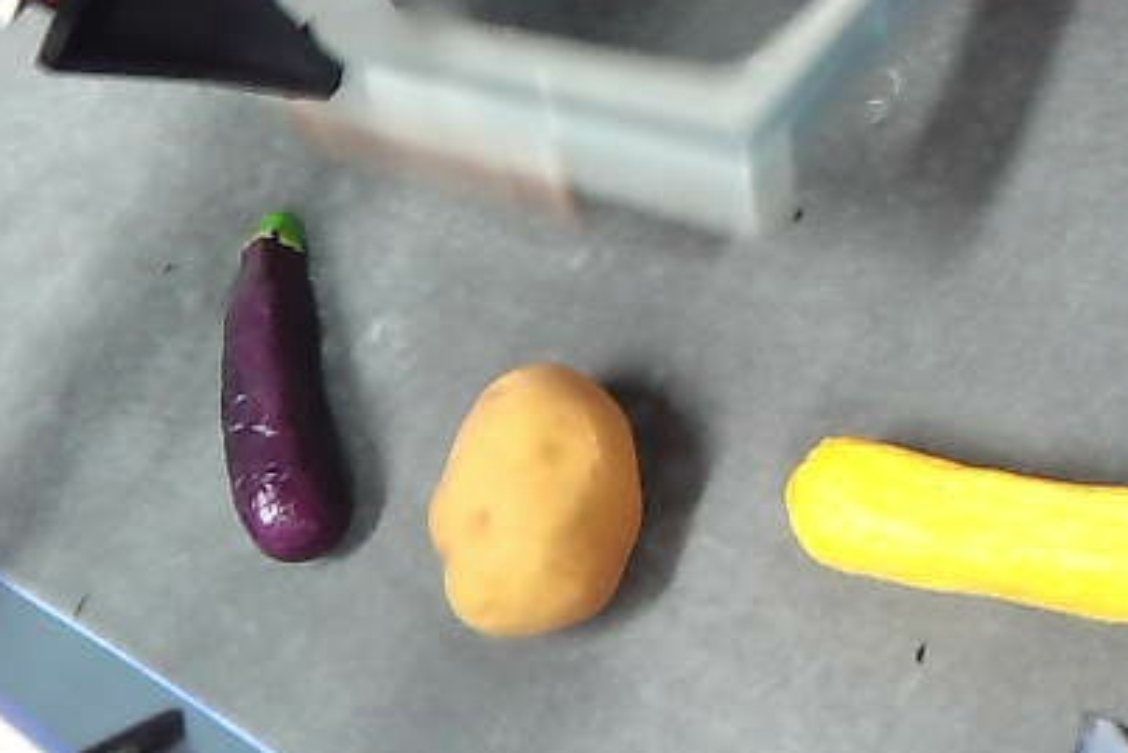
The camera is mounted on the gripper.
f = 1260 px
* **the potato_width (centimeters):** 6.6
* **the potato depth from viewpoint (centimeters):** 37.8
